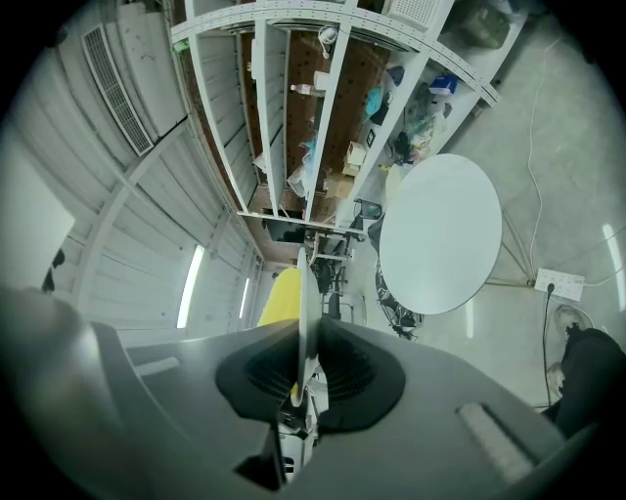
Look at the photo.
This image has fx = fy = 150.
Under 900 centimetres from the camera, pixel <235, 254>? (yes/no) yes
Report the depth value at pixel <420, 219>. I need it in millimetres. 405
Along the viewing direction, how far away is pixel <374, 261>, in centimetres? 182.5
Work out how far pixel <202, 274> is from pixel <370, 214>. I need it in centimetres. 275.6
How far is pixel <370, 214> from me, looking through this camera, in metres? 1.537
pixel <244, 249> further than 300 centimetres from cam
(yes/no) yes
